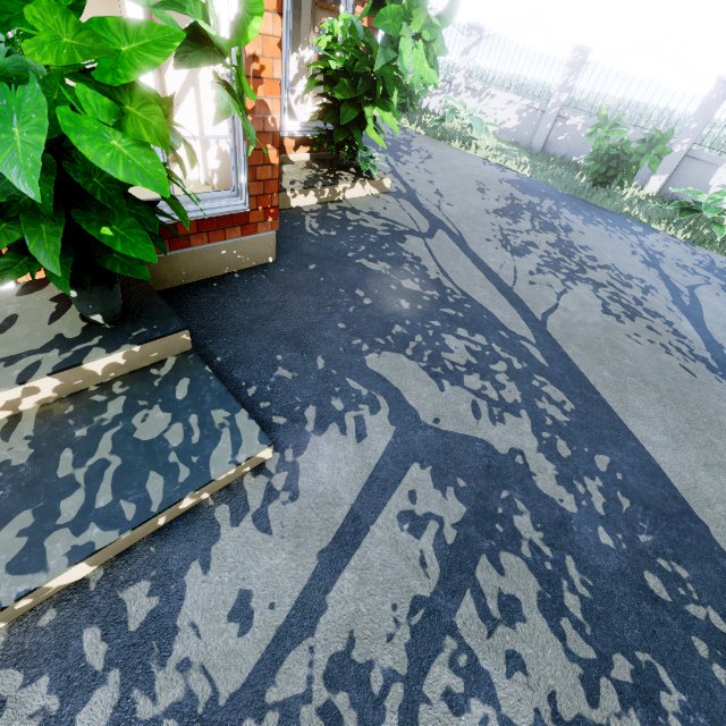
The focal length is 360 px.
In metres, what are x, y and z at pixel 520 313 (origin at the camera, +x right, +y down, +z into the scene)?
(1.77, -0.55, 4.08)

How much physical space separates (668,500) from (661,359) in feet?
6.55

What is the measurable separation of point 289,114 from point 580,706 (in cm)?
903

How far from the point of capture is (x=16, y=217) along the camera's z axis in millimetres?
1516

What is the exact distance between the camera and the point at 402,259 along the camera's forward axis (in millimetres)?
4527

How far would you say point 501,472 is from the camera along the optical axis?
2.49m

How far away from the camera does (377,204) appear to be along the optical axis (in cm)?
573

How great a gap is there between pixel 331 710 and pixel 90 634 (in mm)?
1062

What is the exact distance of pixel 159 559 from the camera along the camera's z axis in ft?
5.80

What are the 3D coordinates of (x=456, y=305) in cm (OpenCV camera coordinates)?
(102, -63, 396)

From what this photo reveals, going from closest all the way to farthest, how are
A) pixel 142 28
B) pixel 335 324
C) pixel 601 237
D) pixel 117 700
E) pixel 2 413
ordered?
pixel 142 28
pixel 117 700
pixel 2 413
pixel 335 324
pixel 601 237

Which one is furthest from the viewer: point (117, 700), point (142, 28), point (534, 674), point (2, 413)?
point (2, 413)

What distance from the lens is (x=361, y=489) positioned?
87.4 inches

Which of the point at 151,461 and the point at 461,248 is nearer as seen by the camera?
the point at 151,461

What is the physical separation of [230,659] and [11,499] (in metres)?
1.26

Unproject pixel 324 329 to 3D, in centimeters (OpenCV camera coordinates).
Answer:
(-34, -30, 327)

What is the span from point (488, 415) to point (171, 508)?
223 cm

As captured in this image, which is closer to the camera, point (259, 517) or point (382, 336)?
point (259, 517)

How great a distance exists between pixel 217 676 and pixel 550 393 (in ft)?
9.83

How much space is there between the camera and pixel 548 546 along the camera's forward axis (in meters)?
2.17

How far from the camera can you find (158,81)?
4.02m

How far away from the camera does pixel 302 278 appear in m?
3.81

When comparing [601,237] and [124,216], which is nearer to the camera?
[124,216]
